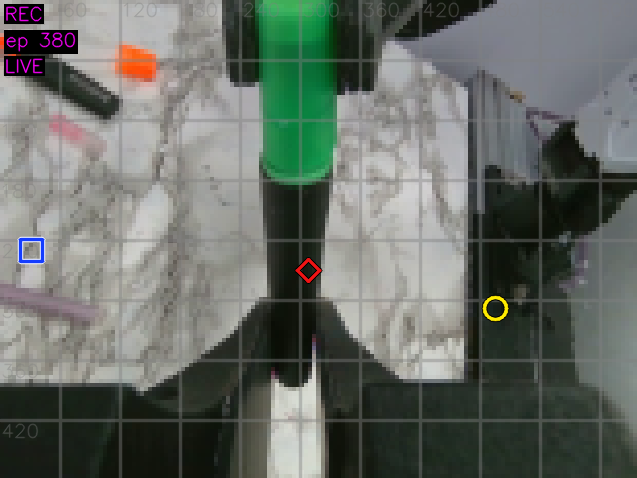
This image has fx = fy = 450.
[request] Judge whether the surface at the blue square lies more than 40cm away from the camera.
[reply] Nope.
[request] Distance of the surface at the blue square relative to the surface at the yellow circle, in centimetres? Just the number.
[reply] 39.7
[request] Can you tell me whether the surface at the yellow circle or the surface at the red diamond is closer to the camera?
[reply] surface at the red diamond
